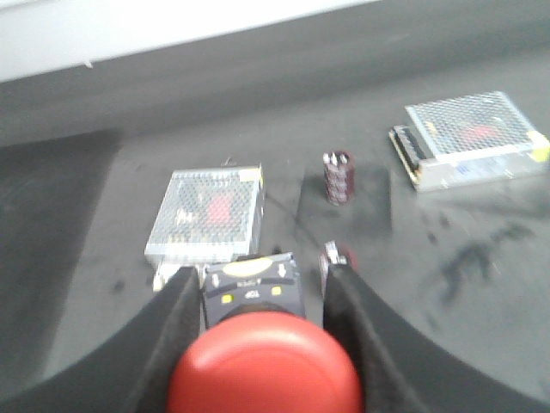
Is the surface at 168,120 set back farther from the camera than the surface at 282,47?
no
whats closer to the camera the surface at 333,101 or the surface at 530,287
The surface at 530,287.
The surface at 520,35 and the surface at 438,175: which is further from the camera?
I think the surface at 520,35.
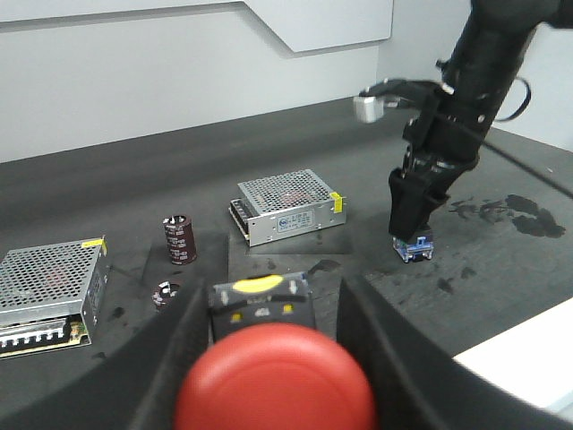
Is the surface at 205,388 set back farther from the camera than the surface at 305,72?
no
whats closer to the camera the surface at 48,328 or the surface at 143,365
The surface at 143,365.
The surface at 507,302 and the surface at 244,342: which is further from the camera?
I think the surface at 507,302.
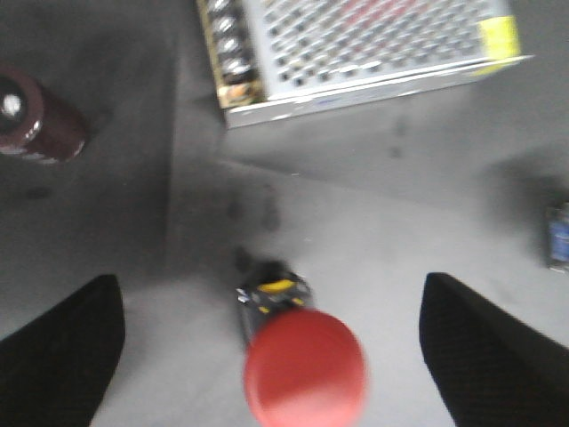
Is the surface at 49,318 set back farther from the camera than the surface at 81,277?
no
